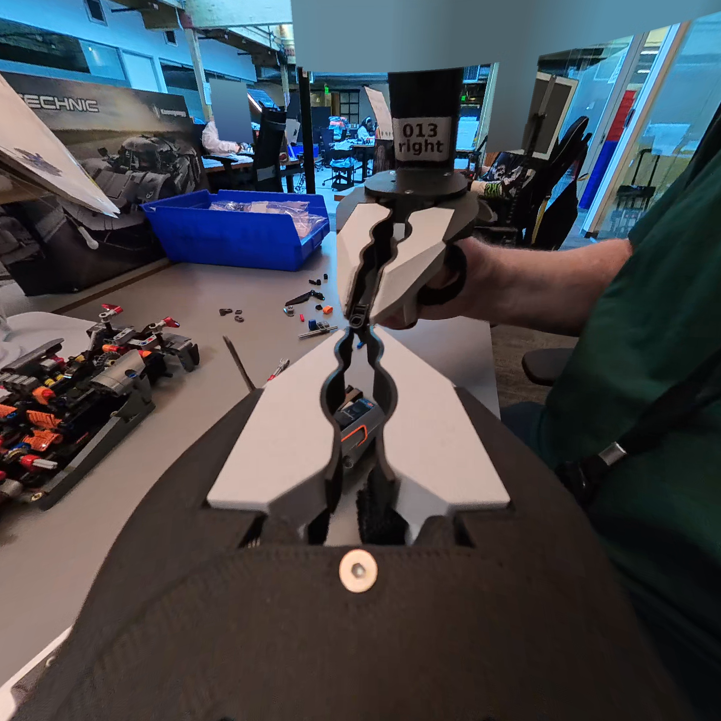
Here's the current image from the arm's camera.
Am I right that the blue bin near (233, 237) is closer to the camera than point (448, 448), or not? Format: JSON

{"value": false}

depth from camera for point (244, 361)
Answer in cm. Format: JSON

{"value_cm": 34.8}

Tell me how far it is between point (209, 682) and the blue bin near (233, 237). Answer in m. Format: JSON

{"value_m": 0.607}

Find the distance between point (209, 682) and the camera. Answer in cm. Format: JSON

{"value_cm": 3.9}

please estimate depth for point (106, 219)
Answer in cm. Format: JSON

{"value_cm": 50.2}

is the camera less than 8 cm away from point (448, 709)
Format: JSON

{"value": true}

